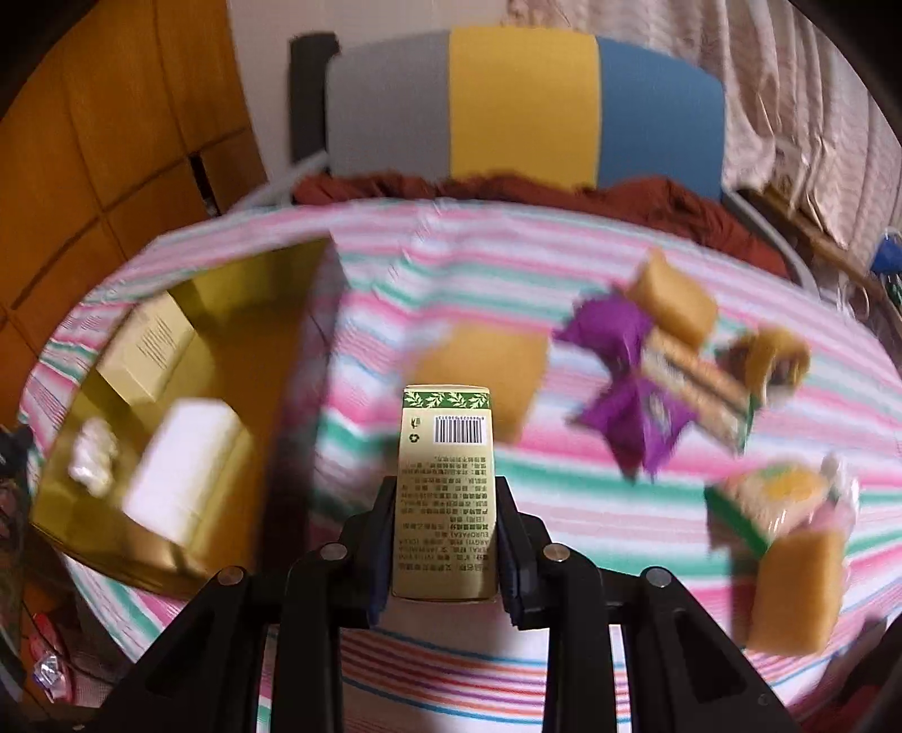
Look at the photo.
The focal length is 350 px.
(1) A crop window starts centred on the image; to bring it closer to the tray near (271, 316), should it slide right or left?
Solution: left
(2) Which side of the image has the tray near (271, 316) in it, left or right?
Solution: left
